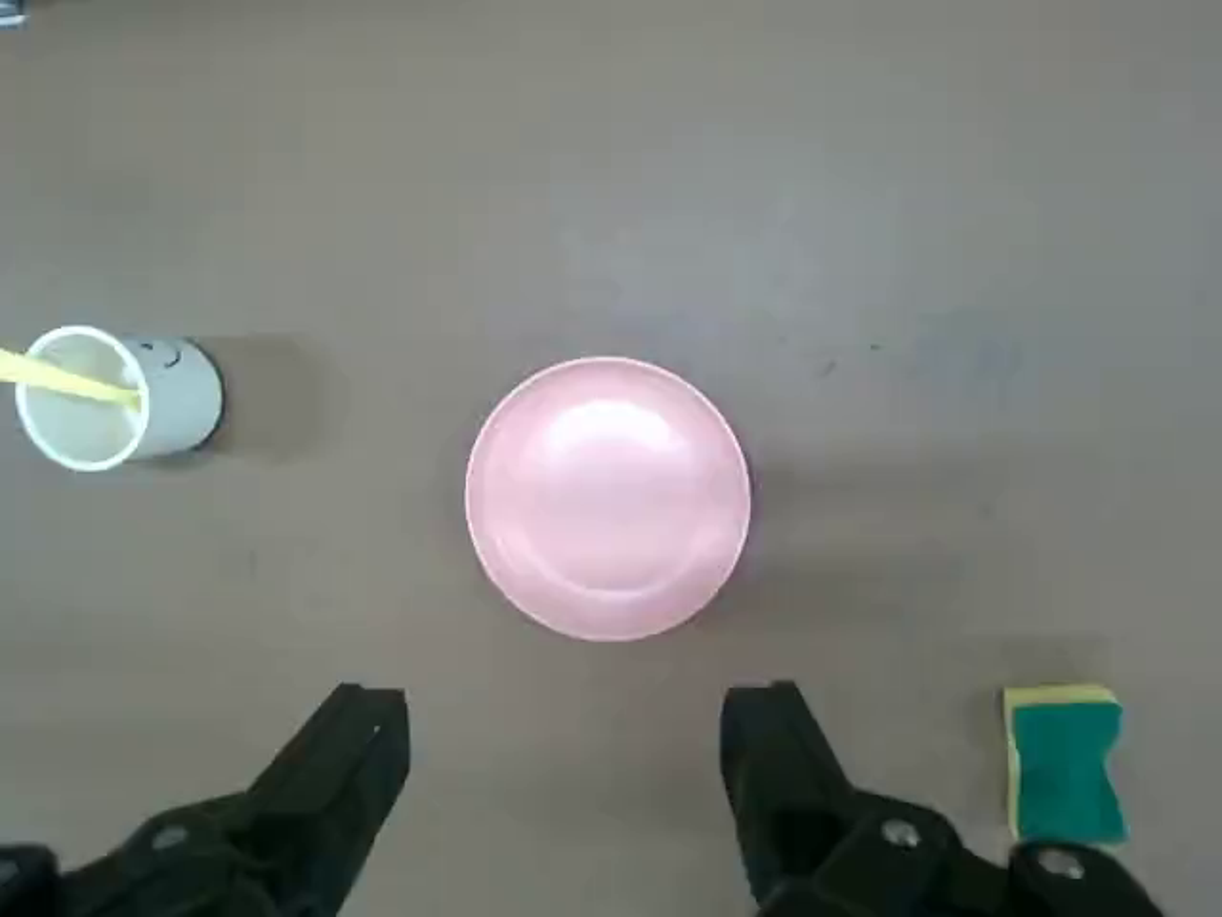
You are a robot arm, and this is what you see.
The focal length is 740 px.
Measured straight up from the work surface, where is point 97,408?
49 millimeters

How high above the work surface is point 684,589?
17 millimeters

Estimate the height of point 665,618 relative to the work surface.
21 millimeters

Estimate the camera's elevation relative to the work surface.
522 millimeters

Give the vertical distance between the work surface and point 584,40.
0 millimeters

